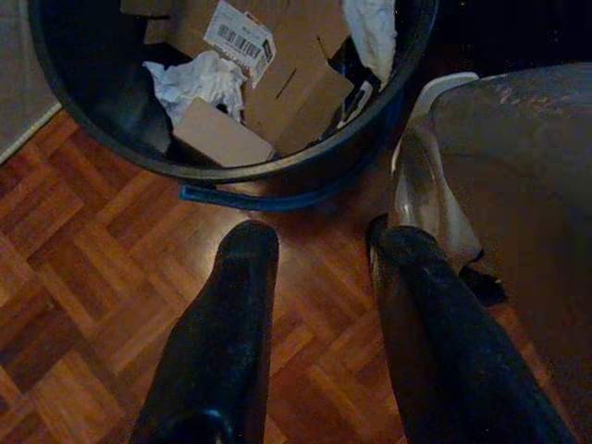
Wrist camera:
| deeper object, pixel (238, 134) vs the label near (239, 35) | label near (239, 35) |
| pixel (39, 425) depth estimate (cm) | 50.9 |
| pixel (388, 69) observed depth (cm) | 27.7 |
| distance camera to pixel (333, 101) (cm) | 29.7 |
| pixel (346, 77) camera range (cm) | 28.9 |
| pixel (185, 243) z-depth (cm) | 51.3 |
